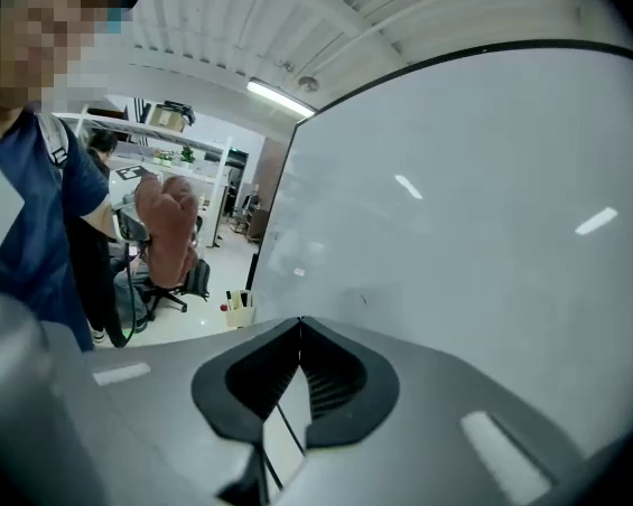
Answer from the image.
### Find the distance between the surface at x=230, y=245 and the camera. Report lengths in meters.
Depth: 3.858 meters.

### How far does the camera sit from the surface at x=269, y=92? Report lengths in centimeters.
The depth is 117.3 centimeters.

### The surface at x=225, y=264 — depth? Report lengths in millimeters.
Estimated at 2877 millimeters.

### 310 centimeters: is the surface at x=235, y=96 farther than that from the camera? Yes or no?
No

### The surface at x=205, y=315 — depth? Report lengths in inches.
About 62.5 inches.

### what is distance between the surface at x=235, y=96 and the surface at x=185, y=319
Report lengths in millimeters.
Somewhere around 2863 millimeters.

